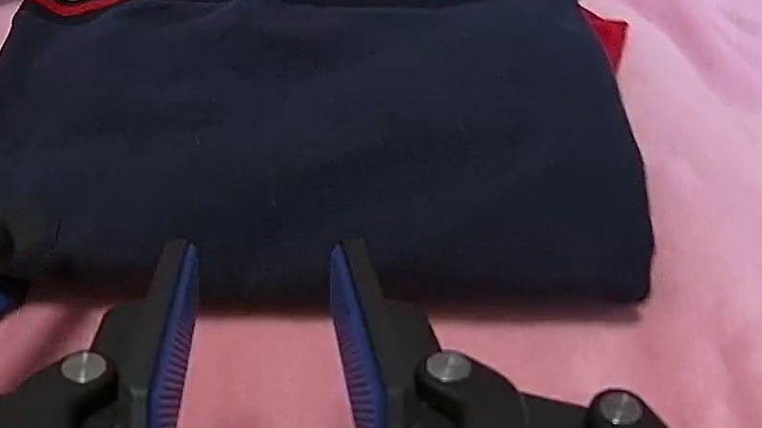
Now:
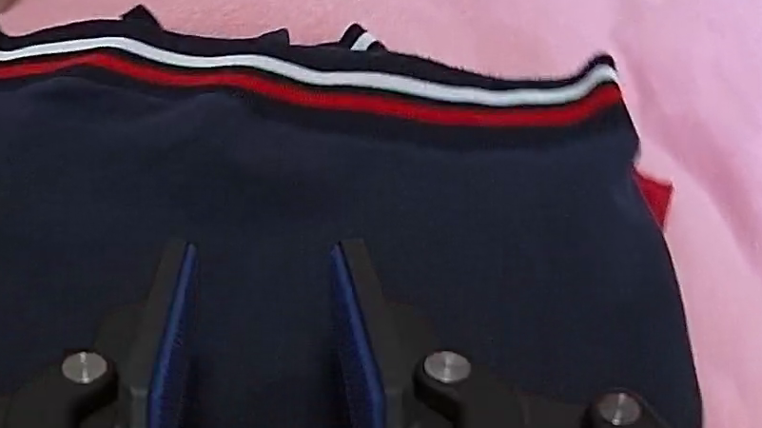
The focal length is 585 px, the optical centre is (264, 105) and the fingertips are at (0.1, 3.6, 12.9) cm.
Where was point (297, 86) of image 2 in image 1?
out of view
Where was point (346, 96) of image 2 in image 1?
out of view
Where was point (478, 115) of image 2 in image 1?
out of view
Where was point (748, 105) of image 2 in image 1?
out of view
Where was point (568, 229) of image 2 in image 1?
[523, 46]
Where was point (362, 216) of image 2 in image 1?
[370, 67]
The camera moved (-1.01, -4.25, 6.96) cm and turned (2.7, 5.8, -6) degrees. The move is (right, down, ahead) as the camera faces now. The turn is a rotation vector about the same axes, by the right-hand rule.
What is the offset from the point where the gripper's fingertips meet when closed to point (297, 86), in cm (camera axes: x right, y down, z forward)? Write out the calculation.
Match in image 1: out of view, so can't triangulate
Depth by eye ≈ 22.4 cm
Right of the camera = (x - centre x) × depth / focal length = (297 - 264) × 22.4 / 585 = 1.3 cm
Down from the camera = (y - centre y) × depth / focal length = (86 - 105) × 22.4 / 585 = -0.7 cm
From the fingertips = (right, down, depth) - fingertips = (1.3, -0.7, 22.4) - (0.1, 3.6, 12.9) = (1.2, -4.3, 9.5) cm
If I closed now, would that point be between the fingertips? no
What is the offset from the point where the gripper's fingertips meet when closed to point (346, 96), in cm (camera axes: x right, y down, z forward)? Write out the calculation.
Match in image 1: out of view, so can't triangulate
Depth by eye ≈ 21.8 cm
Right of the camera = (x - centre x) × depth / focal length = (346 - 264) × 21.8 / 585 = 3.1 cm
Down from the camera = (y - centre y) × depth / focal length = (96 - 105) × 21.8 / 585 = -0.3 cm
From the fingertips = (right, down, depth) - fingertips = (3.1, -0.3, 21.8) - (0.1, 3.6, 12.9) = (3.0, -3.9, 8.9) cm
If I closed now, would that point be between the fingertips? no
